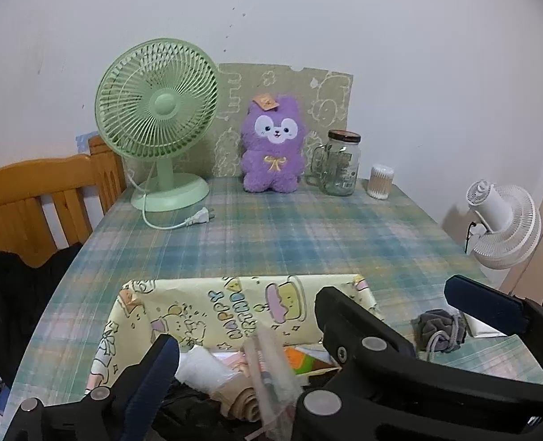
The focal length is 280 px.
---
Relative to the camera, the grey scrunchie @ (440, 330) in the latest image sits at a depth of 248mm.
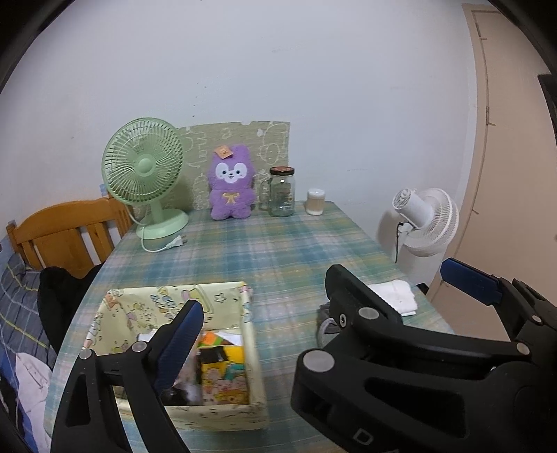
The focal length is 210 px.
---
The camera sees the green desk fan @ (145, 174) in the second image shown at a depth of 406mm.
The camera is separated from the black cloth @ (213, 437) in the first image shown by 139mm.
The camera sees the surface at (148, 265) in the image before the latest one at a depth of 367mm.
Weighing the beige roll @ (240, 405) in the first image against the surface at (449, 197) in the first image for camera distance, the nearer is the beige roll @ (240, 405) in the first image.
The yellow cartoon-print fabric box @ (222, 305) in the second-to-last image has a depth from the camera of 207mm.
